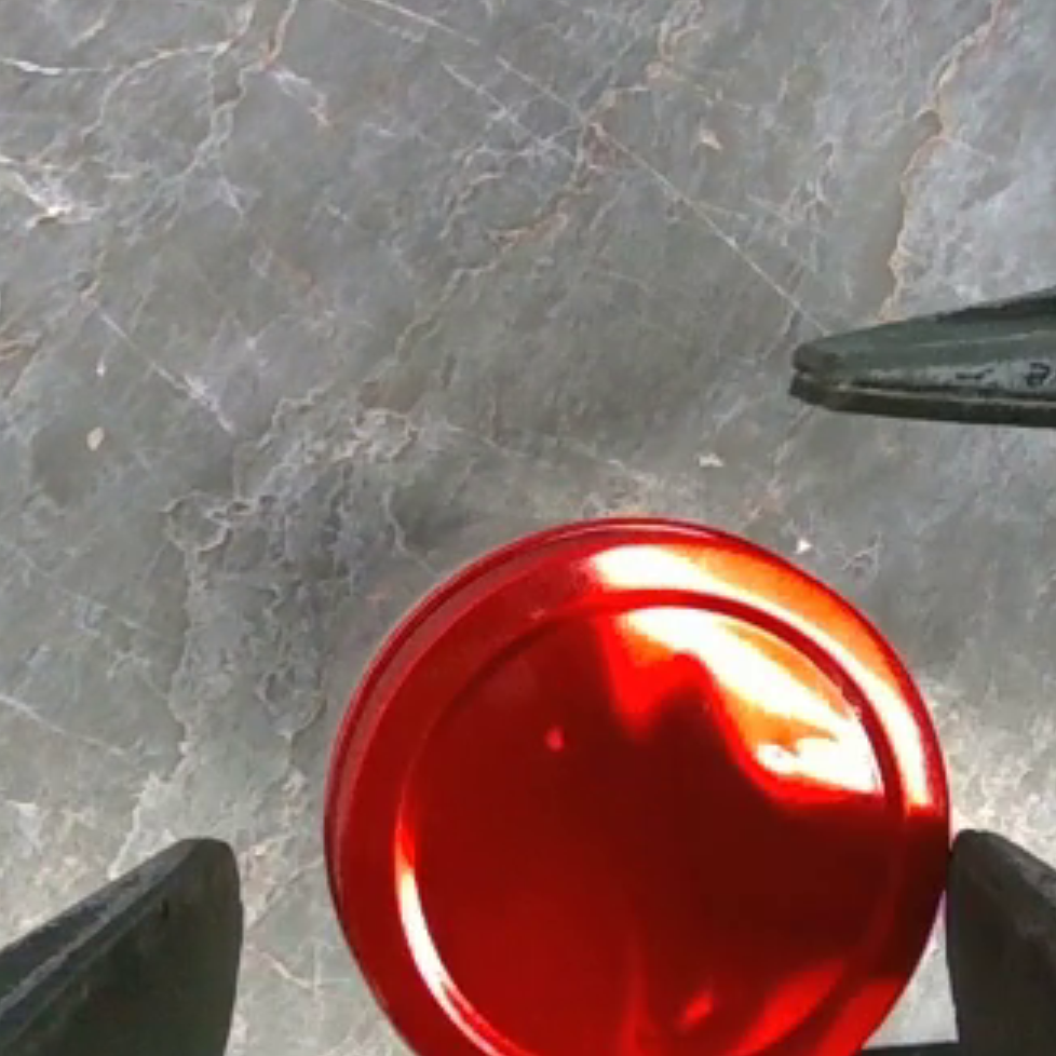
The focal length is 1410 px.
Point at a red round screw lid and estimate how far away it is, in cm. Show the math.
Location: (636, 782)
Edge pixels: (366, 673), (899, 993)
Size in the image = sqrt((899 - 366)^2 + (993 - 673)^2) = 622 px
Actual size ≈ 6.4 cm
Depth = focal length * actual size / size in the image = 1410 * 6.4 / 622 = 14.5 cm
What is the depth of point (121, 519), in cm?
24.2
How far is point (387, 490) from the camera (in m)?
0.250
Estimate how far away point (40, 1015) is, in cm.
9.7
